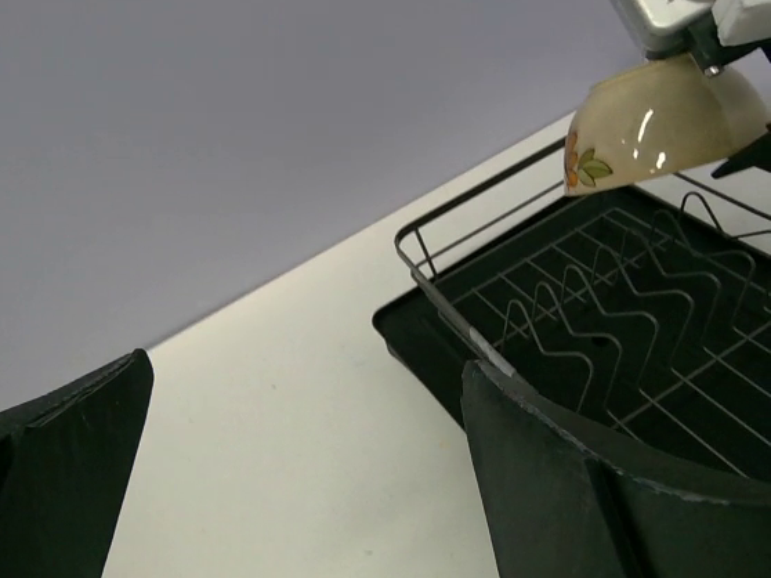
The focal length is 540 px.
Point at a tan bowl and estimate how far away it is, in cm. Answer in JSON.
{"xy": [662, 118], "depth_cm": 29.3}
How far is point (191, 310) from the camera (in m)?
0.637
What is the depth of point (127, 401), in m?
0.132
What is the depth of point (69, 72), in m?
0.444
